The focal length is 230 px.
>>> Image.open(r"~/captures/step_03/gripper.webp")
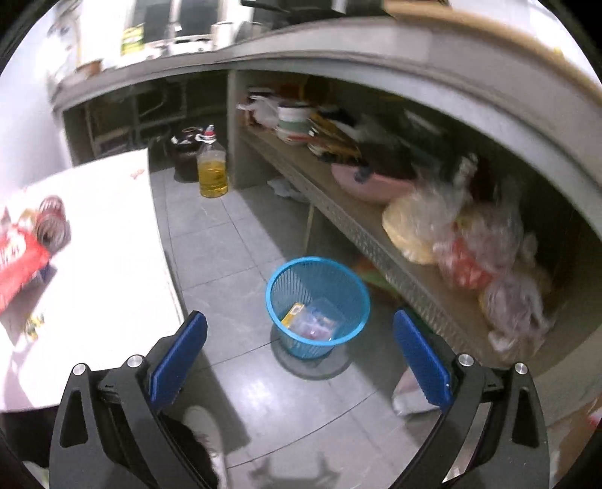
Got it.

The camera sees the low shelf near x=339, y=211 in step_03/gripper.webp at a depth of 55.9 centimetres.
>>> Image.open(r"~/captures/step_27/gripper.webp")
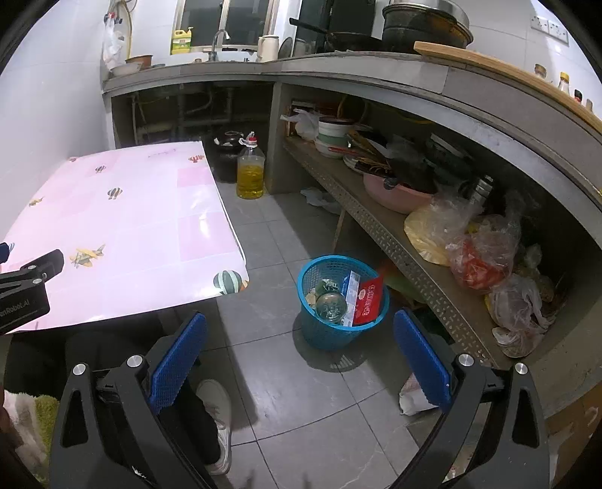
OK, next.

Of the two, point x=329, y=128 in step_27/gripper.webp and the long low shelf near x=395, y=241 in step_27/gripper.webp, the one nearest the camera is the long low shelf near x=395, y=241 in step_27/gripper.webp.
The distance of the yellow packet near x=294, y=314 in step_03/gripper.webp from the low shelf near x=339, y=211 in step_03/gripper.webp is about 31.6 centimetres.
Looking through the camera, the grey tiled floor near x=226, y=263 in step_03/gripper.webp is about 86.6 centimetres away.
